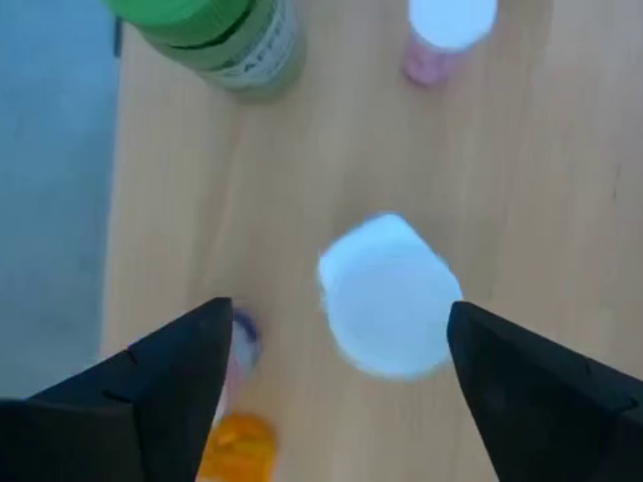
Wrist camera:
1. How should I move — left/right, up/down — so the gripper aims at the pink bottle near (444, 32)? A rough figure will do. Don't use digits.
right thirty-five millimetres; up seventy-two millimetres
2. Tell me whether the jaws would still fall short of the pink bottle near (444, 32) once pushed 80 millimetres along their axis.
nope
